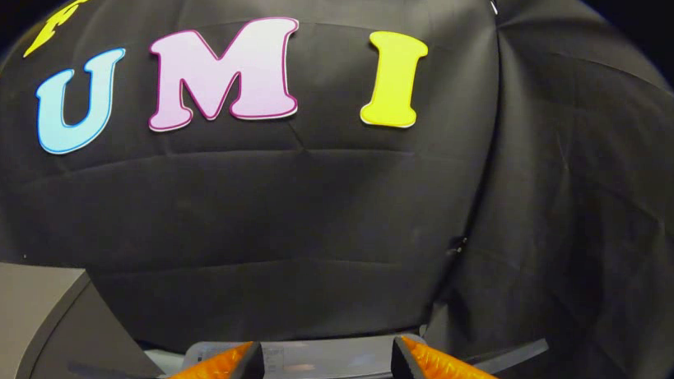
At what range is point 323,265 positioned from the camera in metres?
0.739

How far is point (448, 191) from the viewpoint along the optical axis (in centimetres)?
74.4

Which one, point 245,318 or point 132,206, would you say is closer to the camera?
point 132,206

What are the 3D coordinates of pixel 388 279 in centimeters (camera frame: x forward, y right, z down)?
(80.5, 16.6, 32.3)

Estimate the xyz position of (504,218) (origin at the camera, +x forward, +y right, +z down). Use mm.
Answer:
(663, 480, 69)

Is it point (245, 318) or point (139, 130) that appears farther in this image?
point (245, 318)

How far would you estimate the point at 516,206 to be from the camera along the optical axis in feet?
2.064

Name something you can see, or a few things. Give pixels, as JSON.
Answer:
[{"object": "grey box-like cabinet", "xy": [18, 320]}, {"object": "lid", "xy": [298, 361]}]

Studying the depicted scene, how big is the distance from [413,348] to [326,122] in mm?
583

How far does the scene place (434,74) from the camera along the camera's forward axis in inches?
24.71

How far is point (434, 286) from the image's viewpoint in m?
0.867

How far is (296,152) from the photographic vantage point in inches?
24.81

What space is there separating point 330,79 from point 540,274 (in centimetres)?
77.2

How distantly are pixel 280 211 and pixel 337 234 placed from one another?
6.80 inches

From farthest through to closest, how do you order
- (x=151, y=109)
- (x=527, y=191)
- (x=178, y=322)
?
1. (x=178, y=322)
2. (x=527, y=191)
3. (x=151, y=109)

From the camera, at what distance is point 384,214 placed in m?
0.727

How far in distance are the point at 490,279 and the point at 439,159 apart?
1.460 ft

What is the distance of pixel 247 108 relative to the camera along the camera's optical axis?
57.3 cm
